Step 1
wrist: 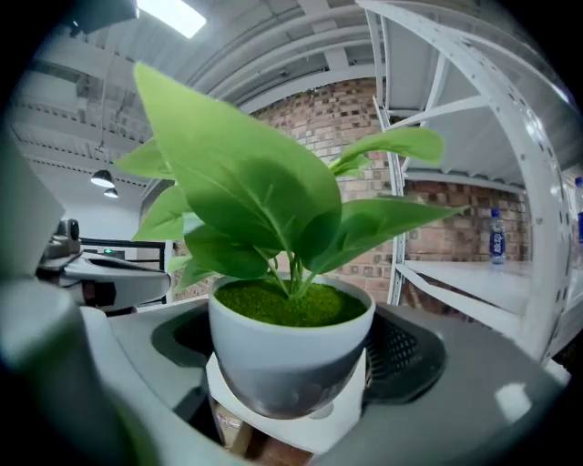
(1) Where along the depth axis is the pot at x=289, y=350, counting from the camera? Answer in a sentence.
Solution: The depth of the pot at x=289, y=350 is 43 mm.
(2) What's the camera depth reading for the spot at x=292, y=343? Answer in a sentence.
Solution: The distance from the camera to the spot at x=292, y=343 is 43 mm.
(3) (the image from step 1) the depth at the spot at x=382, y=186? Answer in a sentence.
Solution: Looking through the camera, the spot at x=382, y=186 is about 592 mm away.
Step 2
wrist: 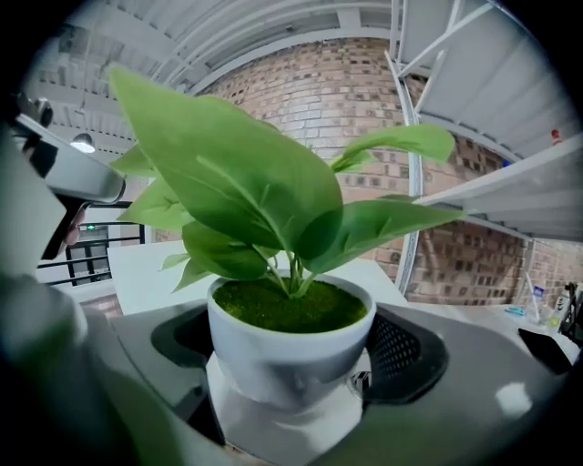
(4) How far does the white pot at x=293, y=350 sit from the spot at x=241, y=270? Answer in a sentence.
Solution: The vector from the spot at x=241, y=270 to the white pot at x=293, y=350 has a length of 60 mm.
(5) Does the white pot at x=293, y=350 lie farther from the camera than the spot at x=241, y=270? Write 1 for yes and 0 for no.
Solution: 0
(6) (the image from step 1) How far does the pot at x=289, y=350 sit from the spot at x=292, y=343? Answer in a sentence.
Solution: The 3D distance between the spot at x=292, y=343 and the pot at x=289, y=350 comes to 4 mm.
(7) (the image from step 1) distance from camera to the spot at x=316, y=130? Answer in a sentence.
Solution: Relative to the camera, the spot at x=316, y=130 sits at a depth of 778 mm.
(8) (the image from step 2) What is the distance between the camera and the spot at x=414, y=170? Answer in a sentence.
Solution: Seen from the camera, the spot at x=414, y=170 lies at a depth of 393 mm.
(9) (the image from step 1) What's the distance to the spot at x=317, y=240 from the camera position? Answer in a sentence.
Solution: The spot at x=317, y=240 lies at roughly 72 mm from the camera.
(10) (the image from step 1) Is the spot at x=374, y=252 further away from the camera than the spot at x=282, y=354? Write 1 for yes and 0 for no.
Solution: 1
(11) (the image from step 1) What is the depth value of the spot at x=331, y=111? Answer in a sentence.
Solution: The depth of the spot at x=331, y=111 is 739 mm.
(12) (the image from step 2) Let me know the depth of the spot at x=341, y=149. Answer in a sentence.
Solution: The spot at x=341, y=149 has a depth from the camera of 543 mm.
